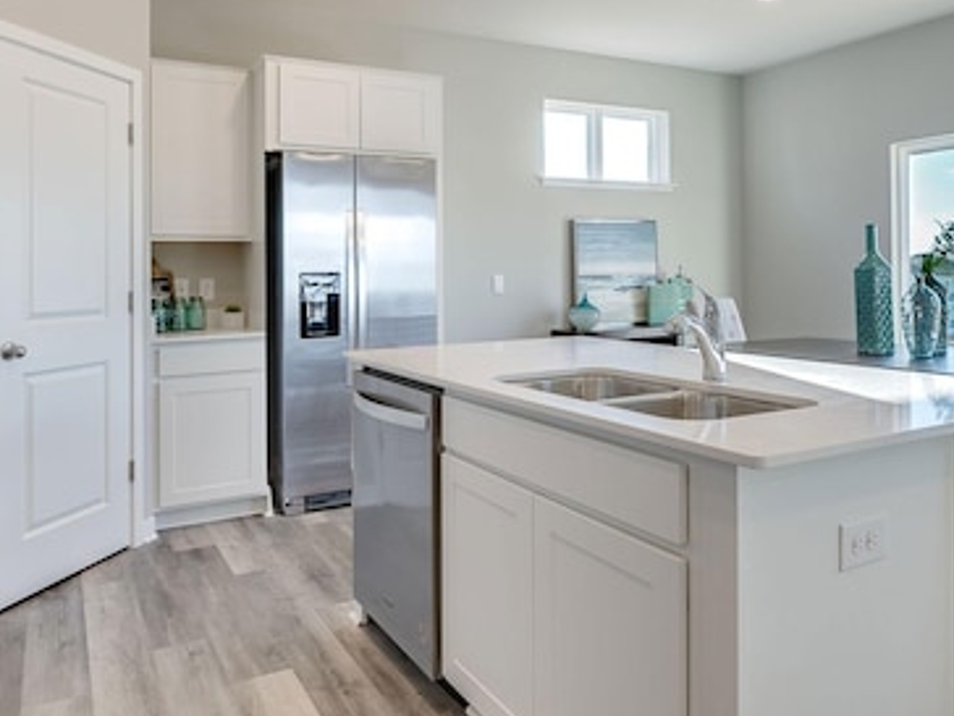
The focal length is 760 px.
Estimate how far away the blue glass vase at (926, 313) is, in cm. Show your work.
Edge pixels: (923, 275), (918, 360)
Real span ≈ 36.5 cm
Span in pixels = √((923 - 918)² + (360 - 275)²) = 85 px
Distance from the camera = focal length × real span / span in pixels = 760 × 36.5 / 85 = 326.4 cm
